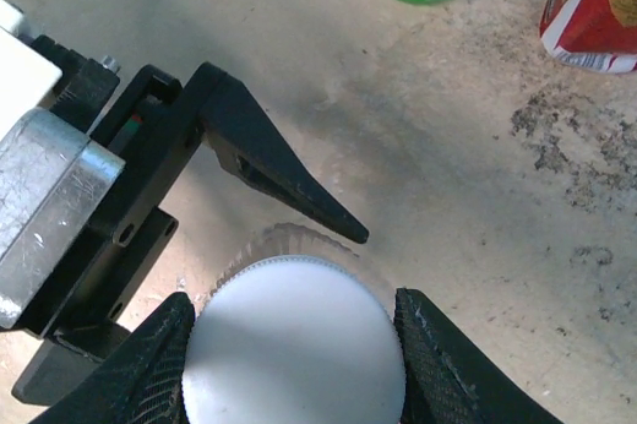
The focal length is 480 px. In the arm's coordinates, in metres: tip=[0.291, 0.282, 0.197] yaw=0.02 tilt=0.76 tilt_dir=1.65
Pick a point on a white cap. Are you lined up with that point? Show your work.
White cap: pixel (295, 357)
Going straight down, the gripper lands at: (296, 316)
Gap right in the image ≈ 0.001 m
Gap up in the image ≈ -0.006 m
Image right, in the arm's axes = (cos(yaw), sin(yaw)) = (cos(0.02), sin(0.02)) = (1.000, 0.020)
Image up, in the arm's axes = (-sin(yaw), cos(yaw)) = (-0.020, 1.000)
Move = gap right × image right + gap up × image up = 0.001 × (1.000, 0.020) + (-0.006) × (-0.020, 1.000) = (0.001, -0.006) m
Target = tip + move = (0.291, 0.282) + (0.001, -0.006) = (0.292, 0.276) m
Length of the move = √(0.001² + (-0.006)²) = 0.006 m
Lined up (within 0.02 m)? 0.006 < 0.02, so yes
